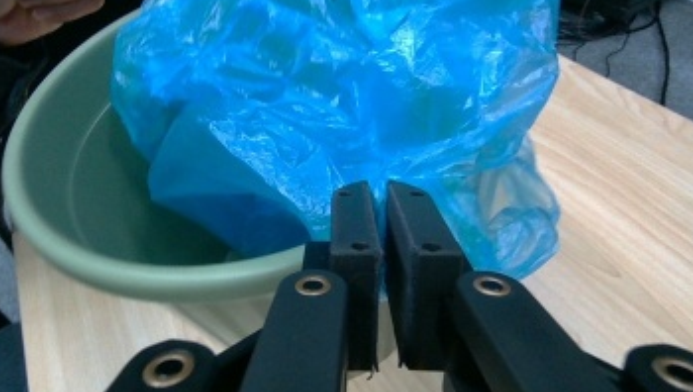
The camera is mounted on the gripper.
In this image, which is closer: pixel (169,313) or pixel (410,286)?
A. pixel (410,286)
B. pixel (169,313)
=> A
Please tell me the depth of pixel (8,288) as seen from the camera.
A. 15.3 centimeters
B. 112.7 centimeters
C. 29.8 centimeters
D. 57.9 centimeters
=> B
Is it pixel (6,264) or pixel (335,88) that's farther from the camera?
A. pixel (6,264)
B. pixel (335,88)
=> A
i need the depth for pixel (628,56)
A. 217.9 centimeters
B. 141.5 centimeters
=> B
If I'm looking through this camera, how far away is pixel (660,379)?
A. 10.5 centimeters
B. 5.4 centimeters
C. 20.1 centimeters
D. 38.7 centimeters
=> B
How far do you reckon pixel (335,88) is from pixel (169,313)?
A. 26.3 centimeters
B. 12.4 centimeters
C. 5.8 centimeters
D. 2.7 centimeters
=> A
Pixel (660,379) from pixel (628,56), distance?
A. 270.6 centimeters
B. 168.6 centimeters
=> B
